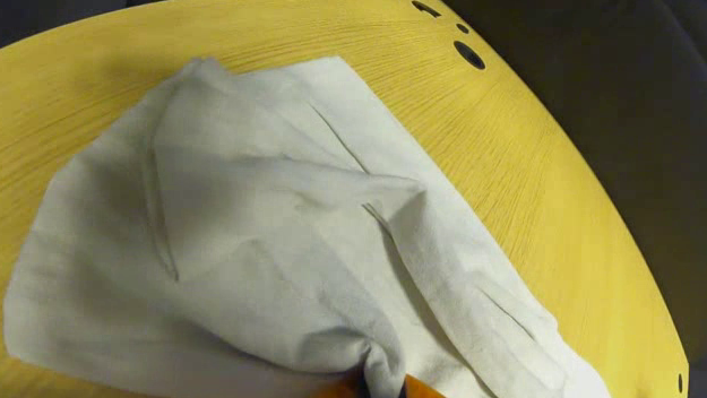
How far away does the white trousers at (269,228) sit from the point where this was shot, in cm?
14.5 cm
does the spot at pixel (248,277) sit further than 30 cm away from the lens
no
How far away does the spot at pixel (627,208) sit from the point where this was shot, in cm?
49.9 cm
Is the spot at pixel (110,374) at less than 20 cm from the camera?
yes
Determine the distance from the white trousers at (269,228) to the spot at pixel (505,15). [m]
0.547 m
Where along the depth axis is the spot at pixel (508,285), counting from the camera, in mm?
214 mm
